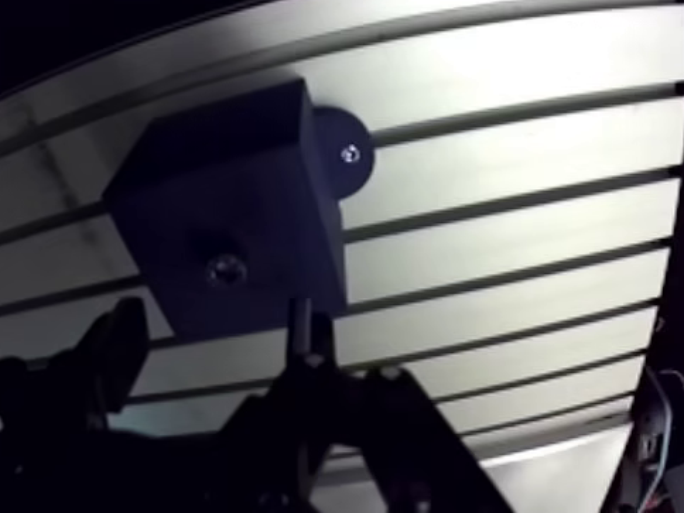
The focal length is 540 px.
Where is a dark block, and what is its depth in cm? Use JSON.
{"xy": [221, 199], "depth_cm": 18.4}
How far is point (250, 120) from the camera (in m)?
0.201
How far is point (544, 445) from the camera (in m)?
0.391
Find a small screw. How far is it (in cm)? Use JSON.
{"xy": [349, 151], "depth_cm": 23.7}
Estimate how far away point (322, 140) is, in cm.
23.2
